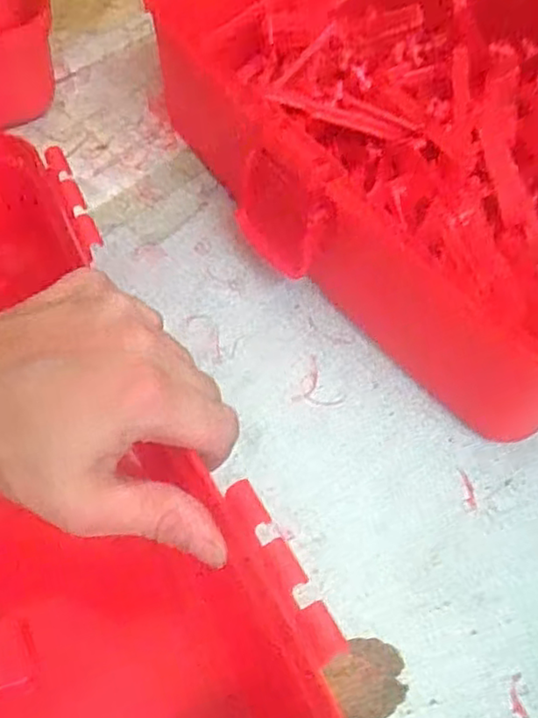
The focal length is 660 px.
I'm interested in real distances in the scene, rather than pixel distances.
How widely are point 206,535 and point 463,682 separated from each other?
0.442ft

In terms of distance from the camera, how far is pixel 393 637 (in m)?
0.285

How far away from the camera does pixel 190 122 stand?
18.72 inches

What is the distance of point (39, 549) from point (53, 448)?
13.2 cm

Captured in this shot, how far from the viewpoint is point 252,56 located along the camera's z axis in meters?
0.475

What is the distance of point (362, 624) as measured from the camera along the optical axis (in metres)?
0.288

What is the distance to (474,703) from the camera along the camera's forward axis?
270 millimetres

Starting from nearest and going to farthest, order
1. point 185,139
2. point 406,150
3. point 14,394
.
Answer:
point 14,394 < point 406,150 < point 185,139

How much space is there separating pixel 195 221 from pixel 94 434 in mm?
235

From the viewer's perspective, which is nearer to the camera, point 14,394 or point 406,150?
point 14,394

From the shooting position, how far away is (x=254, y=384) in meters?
0.363

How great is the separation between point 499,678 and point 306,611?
0.122 metres

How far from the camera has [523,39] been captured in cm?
41.3

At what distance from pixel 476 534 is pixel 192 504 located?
151 millimetres

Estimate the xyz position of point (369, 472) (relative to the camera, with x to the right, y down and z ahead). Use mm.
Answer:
(51, 58, 335)

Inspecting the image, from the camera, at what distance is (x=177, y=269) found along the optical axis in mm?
409

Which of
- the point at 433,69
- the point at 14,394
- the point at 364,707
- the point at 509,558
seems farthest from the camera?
the point at 433,69

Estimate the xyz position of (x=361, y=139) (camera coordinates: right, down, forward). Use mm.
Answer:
(50, -117, 381)

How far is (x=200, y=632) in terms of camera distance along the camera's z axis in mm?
328

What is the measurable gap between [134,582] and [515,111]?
337mm

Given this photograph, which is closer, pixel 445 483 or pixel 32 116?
pixel 445 483

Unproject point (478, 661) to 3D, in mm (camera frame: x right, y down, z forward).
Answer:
(92, 133, 281)

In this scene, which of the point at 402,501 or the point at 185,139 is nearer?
the point at 402,501
